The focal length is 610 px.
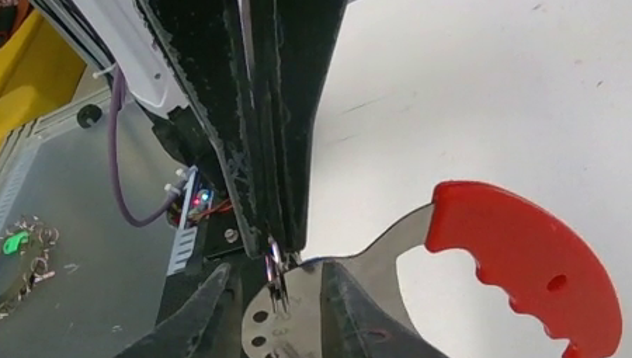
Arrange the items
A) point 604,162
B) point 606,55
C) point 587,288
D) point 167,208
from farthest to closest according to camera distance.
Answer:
point 167,208 → point 606,55 → point 604,162 → point 587,288

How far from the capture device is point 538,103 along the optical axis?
1.716 ft

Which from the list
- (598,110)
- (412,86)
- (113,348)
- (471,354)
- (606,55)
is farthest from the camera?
(412,86)

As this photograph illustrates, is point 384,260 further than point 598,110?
No

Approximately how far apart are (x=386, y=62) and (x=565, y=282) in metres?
0.50

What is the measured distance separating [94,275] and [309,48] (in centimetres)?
60.6

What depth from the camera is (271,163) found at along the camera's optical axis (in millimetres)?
134

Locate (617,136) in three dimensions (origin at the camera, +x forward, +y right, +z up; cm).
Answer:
(46.4, 22.5, 3.1)

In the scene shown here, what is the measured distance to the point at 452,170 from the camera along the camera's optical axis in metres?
0.52

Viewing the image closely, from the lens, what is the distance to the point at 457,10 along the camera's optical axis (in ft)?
2.17

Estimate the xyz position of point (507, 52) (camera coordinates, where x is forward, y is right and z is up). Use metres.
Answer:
(0.582, 0.179, 0.118)

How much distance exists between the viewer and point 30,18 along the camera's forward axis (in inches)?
120.12

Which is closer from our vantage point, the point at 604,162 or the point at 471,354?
the point at 471,354

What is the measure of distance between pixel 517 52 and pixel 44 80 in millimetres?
2693

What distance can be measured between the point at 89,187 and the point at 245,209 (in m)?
0.70

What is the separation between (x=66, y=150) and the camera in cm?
88.8

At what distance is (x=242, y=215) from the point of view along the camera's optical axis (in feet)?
0.47

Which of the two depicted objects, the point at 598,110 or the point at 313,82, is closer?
the point at 313,82

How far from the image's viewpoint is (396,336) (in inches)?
3.76

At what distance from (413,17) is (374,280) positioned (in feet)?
1.89

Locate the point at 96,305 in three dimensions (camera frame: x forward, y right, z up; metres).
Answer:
(0.620, -0.231, -0.133)

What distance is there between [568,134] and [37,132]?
834 mm

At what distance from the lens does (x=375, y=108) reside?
619 mm
